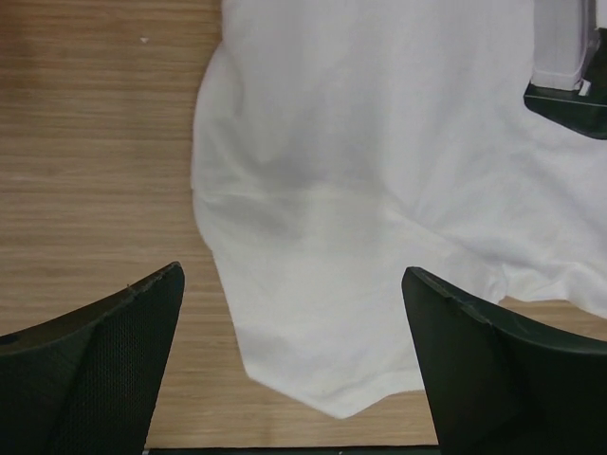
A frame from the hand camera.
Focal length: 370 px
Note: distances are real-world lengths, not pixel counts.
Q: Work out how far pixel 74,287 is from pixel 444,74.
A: ~279 millimeters
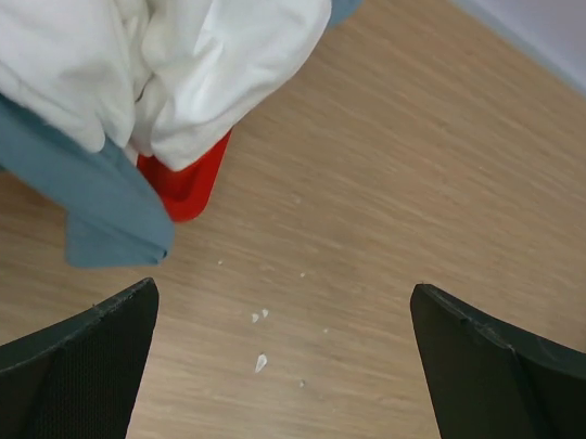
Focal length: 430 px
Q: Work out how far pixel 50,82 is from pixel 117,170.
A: ~65 millimeters
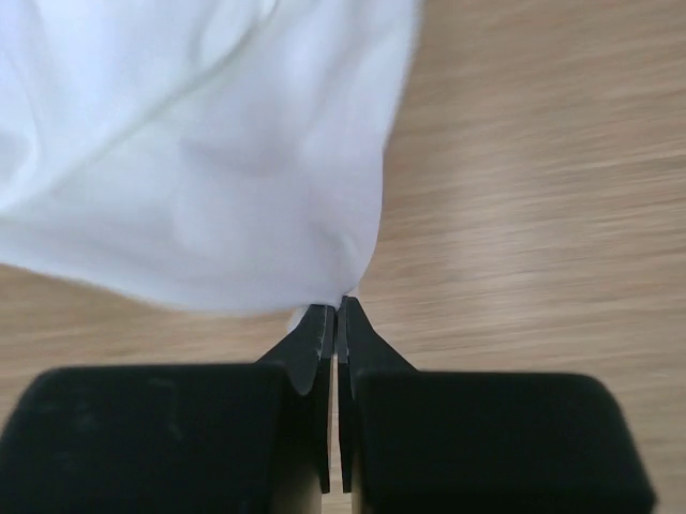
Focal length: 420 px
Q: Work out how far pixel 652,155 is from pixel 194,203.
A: ~239 millimeters
